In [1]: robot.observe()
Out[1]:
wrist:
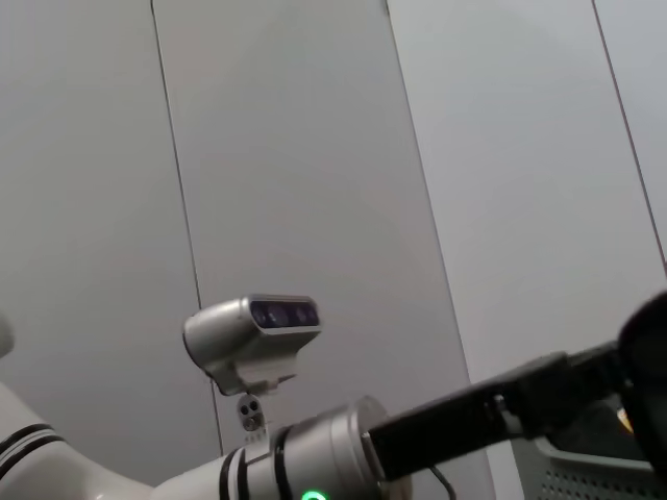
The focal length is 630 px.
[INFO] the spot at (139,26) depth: 848 mm
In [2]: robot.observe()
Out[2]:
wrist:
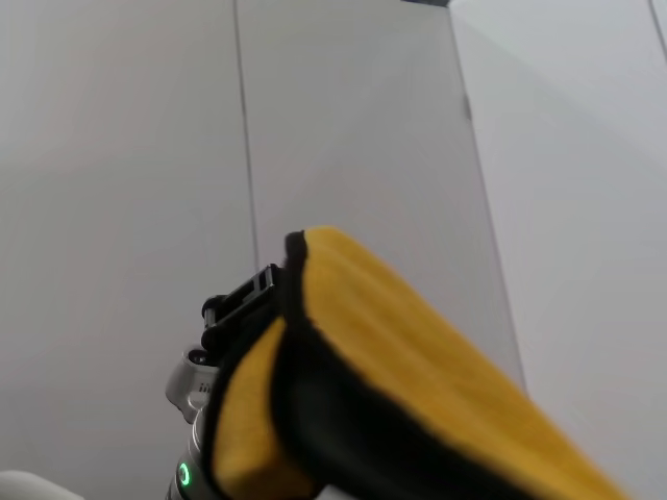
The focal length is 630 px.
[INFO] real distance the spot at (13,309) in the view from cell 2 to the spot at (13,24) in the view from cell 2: 370 mm
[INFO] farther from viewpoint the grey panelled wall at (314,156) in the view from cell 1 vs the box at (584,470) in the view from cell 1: The grey panelled wall
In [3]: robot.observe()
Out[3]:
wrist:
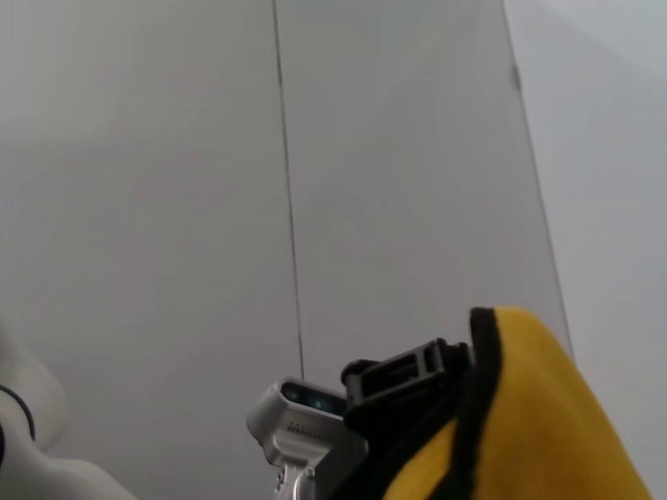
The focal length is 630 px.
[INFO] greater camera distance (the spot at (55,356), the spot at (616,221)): The spot at (616,221)
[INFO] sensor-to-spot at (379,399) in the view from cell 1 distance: 923 mm
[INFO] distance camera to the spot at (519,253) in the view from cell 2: 1004 mm
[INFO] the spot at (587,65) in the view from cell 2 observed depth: 857 mm
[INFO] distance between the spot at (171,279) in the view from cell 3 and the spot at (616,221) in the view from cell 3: 589 mm
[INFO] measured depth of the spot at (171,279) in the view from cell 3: 755 mm
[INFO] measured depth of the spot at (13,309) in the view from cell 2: 722 mm
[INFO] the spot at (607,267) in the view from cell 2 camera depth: 830 mm
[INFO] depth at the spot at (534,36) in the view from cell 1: 833 mm
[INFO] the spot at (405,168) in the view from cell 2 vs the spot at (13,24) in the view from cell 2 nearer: The spot at (13,24) in the view from cell 2
